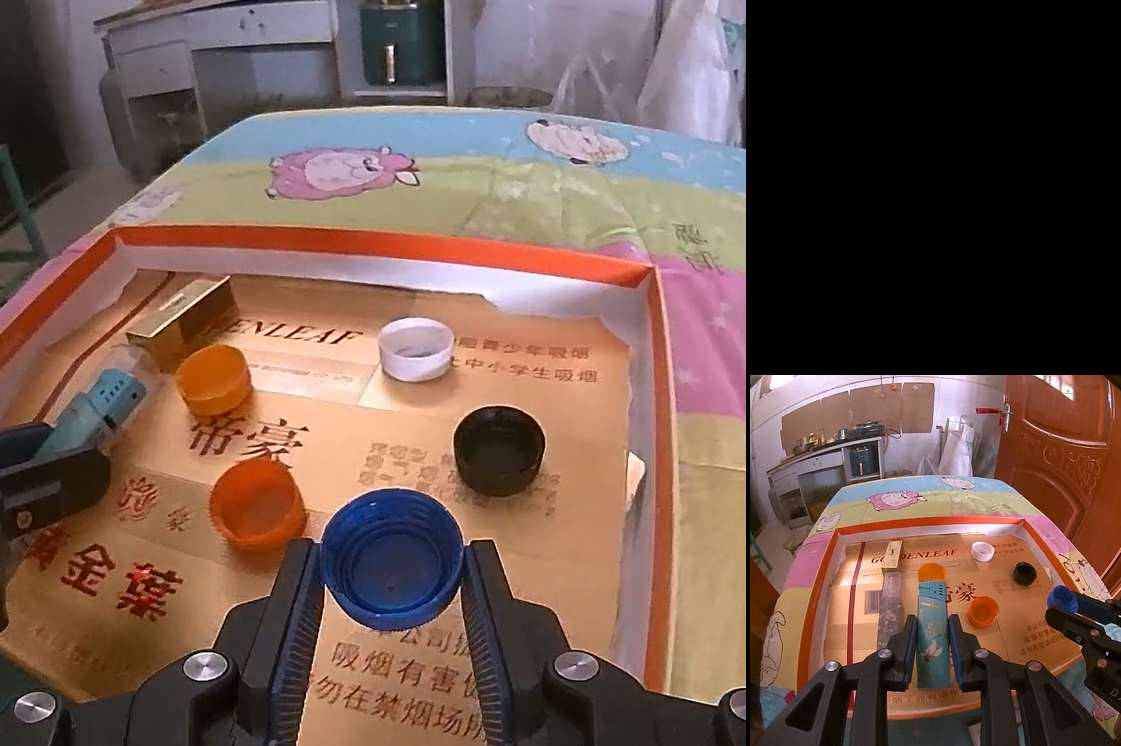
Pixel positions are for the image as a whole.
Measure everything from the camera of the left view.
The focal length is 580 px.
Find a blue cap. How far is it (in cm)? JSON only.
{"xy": [394, 559], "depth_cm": 12.5}
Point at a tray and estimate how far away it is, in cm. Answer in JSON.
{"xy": [656, 433], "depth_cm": 18.3}
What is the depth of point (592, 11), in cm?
150.1
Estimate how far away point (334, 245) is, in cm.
27.6
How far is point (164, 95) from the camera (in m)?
1.704
